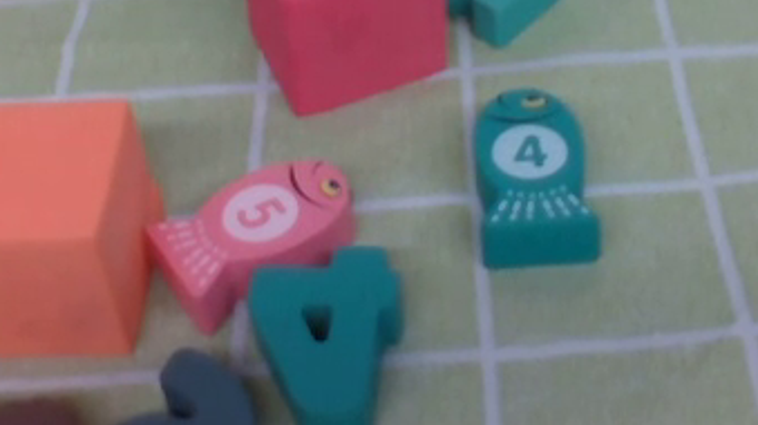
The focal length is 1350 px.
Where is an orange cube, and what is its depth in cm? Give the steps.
Pixel: (23, 233)
Endpoints: (32, 104), (32, 356)
Apparent span = 356 - 104 = 252 px
Real span ≈ 5.0 cm
Depth = focal length · real span / apparent span = 1350 · 5.0 / 252 = 26.8 cm
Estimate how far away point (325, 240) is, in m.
0.28
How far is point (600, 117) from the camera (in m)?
0.31
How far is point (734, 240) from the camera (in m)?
0.28
